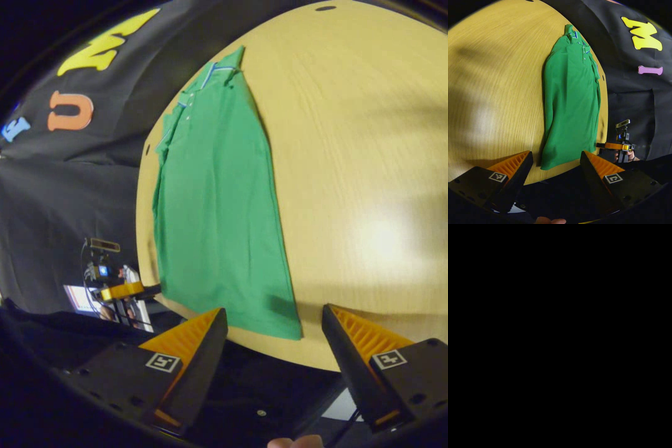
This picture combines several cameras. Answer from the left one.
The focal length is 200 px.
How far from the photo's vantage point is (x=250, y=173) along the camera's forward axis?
196mm

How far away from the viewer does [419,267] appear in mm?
70

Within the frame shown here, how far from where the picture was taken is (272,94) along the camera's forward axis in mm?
178

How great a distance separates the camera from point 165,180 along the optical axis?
1.460ft

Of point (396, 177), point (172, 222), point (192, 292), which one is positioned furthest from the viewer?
point (172, 222)

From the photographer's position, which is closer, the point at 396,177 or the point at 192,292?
the point at 396,177

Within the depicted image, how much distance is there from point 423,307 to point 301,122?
0.616ft

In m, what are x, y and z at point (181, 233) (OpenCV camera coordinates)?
(-0.074, 0.019, 0.341)

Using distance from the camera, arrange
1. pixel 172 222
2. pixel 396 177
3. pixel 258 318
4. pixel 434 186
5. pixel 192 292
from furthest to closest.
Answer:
pixel 172 222
pixel 192 292
pixel 258 318
pixel 396 177
pixel 434 186

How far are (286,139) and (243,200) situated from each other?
80 mm

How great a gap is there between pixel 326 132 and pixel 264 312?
19.1cm

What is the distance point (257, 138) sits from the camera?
18.9 cm

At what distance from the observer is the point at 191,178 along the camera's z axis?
0.320 meters

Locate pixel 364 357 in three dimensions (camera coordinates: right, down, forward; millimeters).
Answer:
(58, 70, 54)

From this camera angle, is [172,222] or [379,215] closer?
[379,215]

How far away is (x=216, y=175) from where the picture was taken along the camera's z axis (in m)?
0.253

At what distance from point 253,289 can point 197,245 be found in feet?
0.408

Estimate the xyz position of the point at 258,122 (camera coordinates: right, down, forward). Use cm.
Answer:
(2.9, -12.0, 18.3)

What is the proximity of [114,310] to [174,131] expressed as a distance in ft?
1.872

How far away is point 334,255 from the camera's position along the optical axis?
12.0cm

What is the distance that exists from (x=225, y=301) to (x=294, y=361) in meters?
0.115

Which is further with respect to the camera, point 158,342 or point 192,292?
point 192,292

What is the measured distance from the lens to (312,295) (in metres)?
0.133
